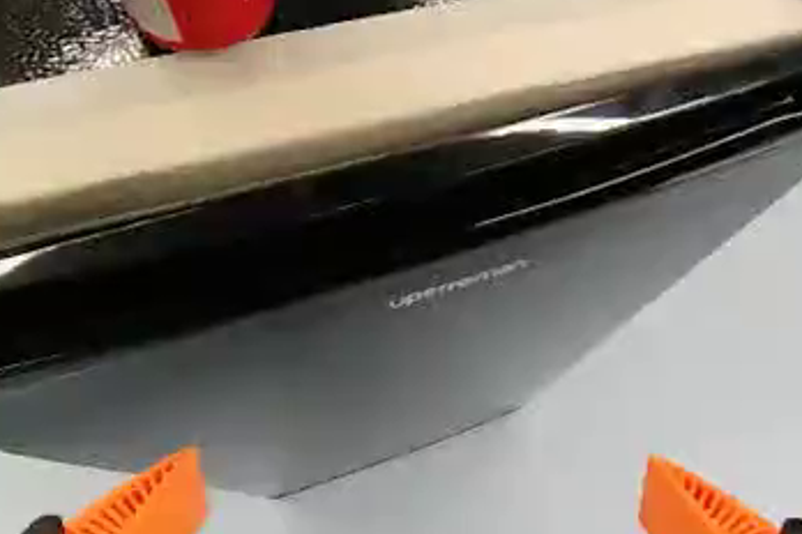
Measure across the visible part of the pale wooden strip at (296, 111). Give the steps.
Actual span ≈ 5.7 cm
Endpoints: (278, 36), (312, 172)
Span in the image = sqrt((312 - 278)^2 + (172 - 36)^2) = 140 px
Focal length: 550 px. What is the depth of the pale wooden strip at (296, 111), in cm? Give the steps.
Distance = focal length * actual span / span in the image = 550 * 5.7 / 140 = 22.4 cm
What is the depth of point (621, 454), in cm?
101.3
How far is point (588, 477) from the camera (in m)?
0.99
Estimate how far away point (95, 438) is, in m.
0.31
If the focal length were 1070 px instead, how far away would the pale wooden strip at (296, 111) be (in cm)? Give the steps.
Distance = focal length * actual span / span in the image = 1070 * 5.7 / 140 = 43.6 cm
